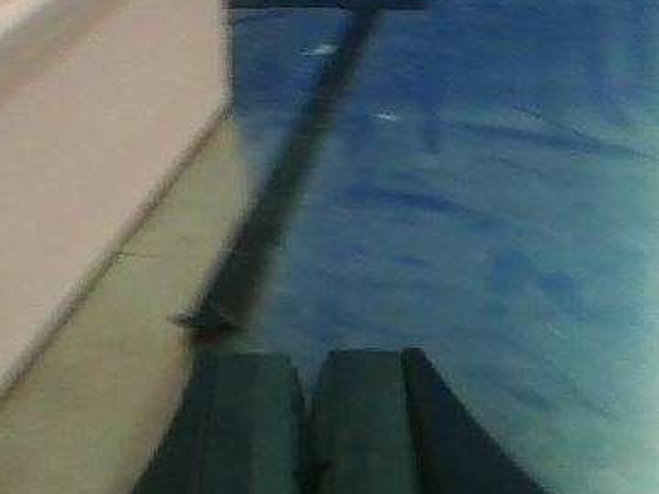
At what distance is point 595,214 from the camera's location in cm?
31.3

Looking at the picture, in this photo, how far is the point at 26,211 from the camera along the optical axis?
10.20 inches

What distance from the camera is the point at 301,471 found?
3.49 inches

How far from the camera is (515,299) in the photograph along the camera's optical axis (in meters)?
0.281

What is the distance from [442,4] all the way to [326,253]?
0.217 metres

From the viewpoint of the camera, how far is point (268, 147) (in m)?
0.366

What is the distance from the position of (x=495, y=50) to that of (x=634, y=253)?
15.9cm

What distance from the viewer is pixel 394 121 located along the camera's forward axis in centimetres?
37.6

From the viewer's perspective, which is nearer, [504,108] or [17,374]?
[17,374]

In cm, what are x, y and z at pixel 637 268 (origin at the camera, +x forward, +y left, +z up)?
(28.8, -9.6, -0.6)

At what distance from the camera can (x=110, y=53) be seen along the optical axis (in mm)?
288

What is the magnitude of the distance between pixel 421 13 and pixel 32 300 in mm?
273

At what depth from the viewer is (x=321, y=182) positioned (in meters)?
0.343

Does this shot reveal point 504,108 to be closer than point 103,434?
No

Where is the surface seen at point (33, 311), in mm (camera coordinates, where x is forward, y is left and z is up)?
(273, 88, -19)

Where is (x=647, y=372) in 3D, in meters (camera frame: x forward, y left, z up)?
(0.254, -0.086, -0.034)

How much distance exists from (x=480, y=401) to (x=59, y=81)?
0.493 feet

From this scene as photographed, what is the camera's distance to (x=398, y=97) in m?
0.392

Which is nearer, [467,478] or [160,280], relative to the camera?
[467,478]

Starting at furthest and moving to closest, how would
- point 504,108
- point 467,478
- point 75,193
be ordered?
1. point 504,108
2. point 75,193
3. point 467,478

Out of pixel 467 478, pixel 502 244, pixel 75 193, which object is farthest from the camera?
pixel 502 244

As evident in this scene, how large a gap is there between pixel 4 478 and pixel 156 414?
0.041 metres

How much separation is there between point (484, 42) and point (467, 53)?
0.015 meters
